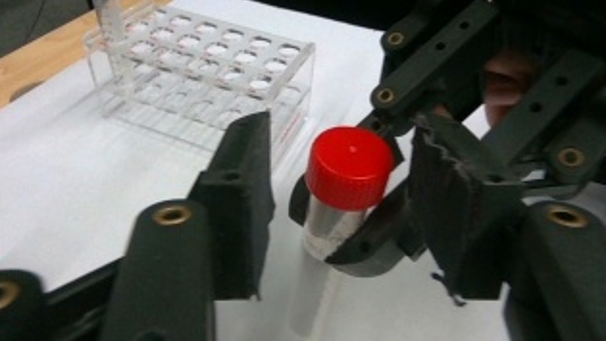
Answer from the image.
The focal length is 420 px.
Operator: The red cap @ (351, 155) width? [centimeters] A rough figure will do.
Robot: 2 centimeters
